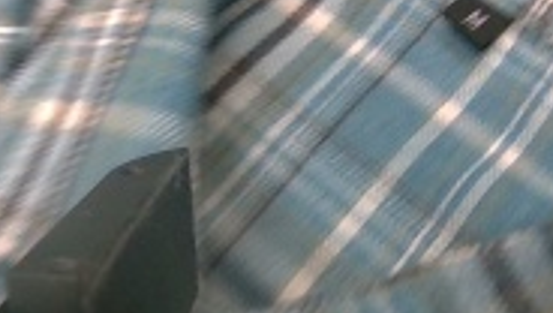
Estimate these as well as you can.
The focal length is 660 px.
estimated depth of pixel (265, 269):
5.1 in
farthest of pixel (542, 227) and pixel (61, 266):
pixel (542, 227)
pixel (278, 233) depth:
5.4 in
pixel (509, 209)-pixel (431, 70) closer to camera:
pixel (509, 209)
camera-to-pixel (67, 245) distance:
2.9 in
